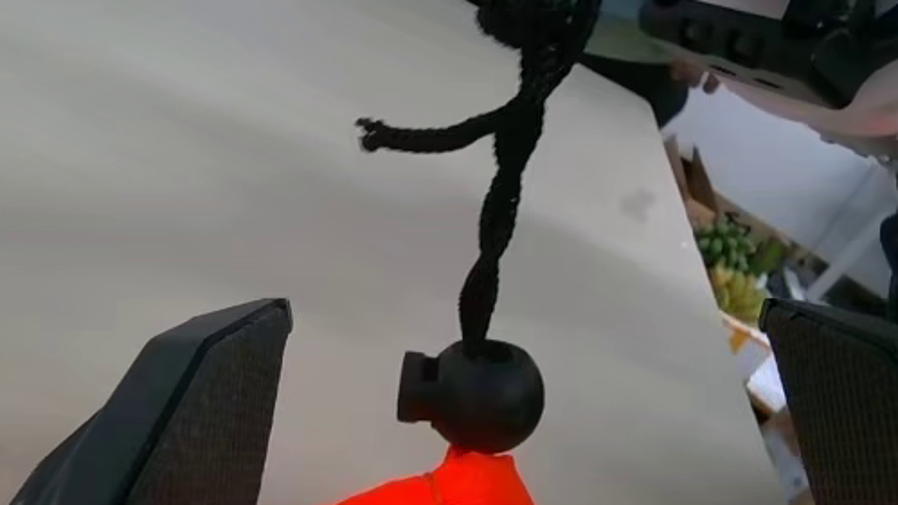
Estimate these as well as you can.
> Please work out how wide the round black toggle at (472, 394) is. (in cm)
1.7
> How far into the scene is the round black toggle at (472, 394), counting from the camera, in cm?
11.6
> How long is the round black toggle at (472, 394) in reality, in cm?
2.6
